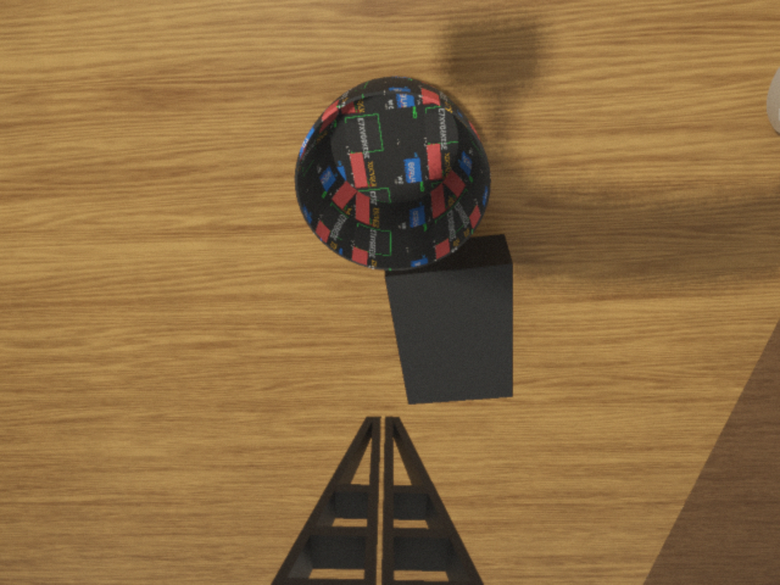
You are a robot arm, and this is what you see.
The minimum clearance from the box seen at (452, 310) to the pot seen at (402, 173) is 31 millimeters.
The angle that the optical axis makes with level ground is 52°.
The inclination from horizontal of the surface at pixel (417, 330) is 0°.
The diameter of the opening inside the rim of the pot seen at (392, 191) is 129 millimeters.
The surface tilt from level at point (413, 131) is 0°.
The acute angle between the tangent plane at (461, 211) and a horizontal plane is 82°.
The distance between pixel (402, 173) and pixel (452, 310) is 126 millimeters.
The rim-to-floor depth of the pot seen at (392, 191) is 80 millimeters.
